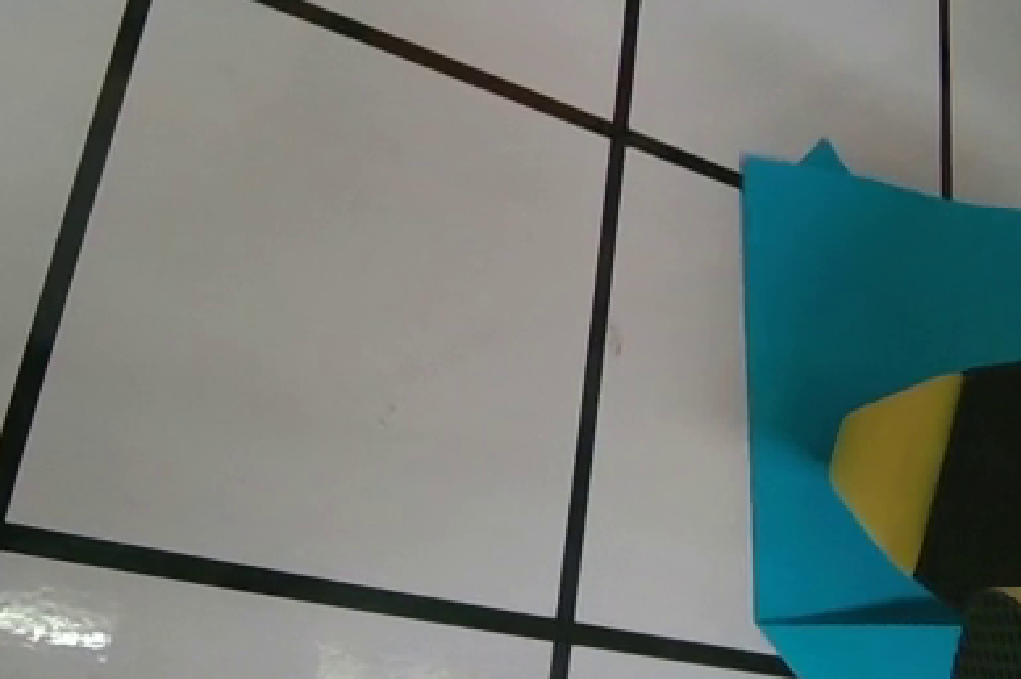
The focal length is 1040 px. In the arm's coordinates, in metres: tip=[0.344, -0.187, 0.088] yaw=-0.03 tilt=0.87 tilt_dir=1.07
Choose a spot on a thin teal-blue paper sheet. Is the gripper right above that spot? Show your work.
Thin teal-blue paper sheet: pixel (880, 288)
Where the gripper would land: (209, 602)
Offset right in the picture: about 0.154 m
Offset up in the picture: about 0.069 m
Picture right, in the arm's axes = (cos(yaw), sin(yaw)) = (cos(-0.03), sin(-0.03)) = (1.000, -0.030)
Picture up, in the arm's axes = (-sin(yaw), cos(yaw)) = (0.030, 1.000)
Move = offset right * picture right + offset up * picture up = 0.154 * (1.000, -0.030) + 0.069 * (0.030, 1.000) = (0.156, 0.064) m
Target = tip + move = (0.344, -0.187) + (0.156, 0.064) = (0.500, -0.123) m
Distance to move = sqrt(0.156^2 + 0.064^2) = 0.169 m
Lined up (within 0.02 m)? 0.169 >= 0.02, so no
